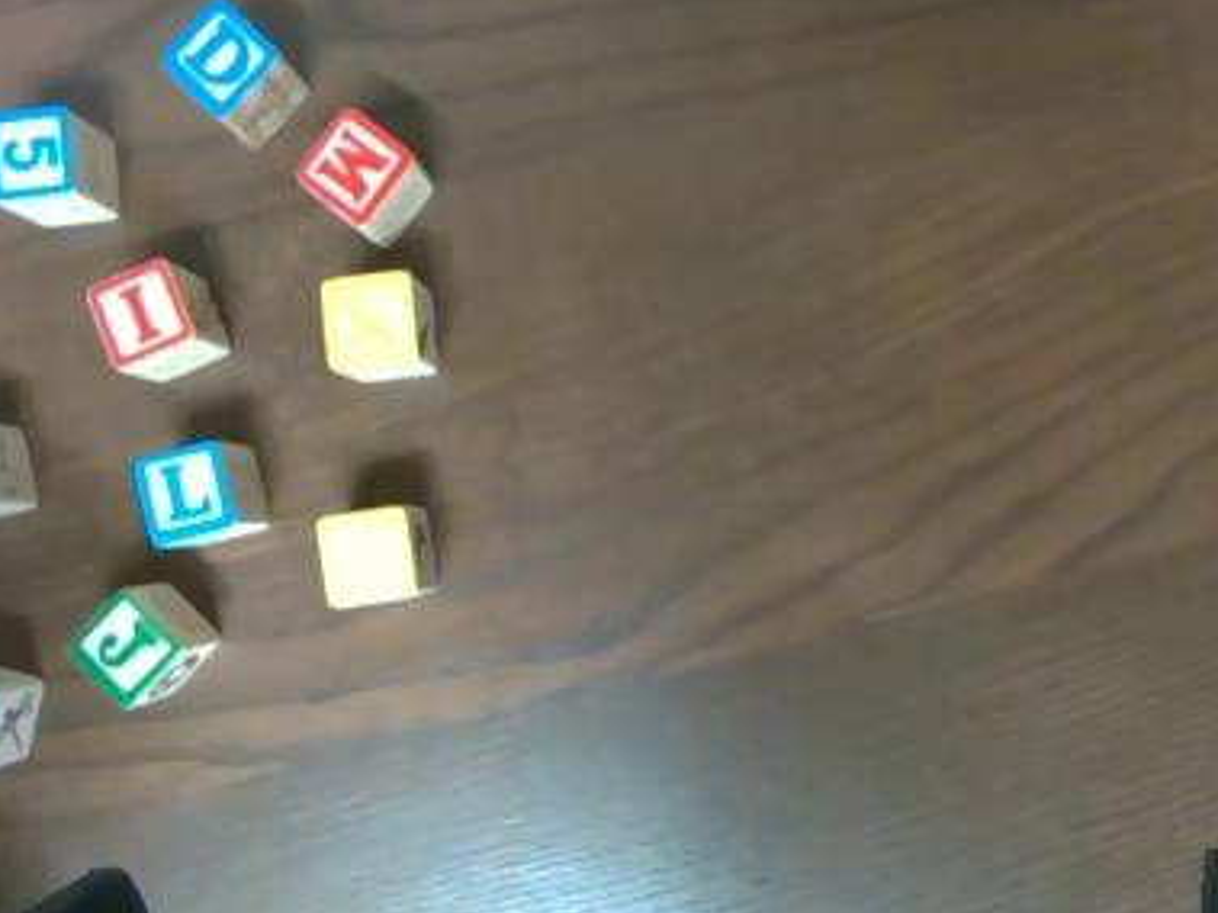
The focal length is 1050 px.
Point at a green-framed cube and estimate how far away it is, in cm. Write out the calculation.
Pixel: (149, 641)
Edge pixels: (102, 686), (186, 602)
Size in pixels = √((186 - 102)² + (686 - 602)²) = 119 px
Physical size ≈ 3.8 cm
Distance = focal length · physical size / size in pixels = 1050 · 3.8 / 119 = 33.5 cm
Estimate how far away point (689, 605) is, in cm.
37.3
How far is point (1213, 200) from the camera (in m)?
0.365
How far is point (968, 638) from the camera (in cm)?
37.0
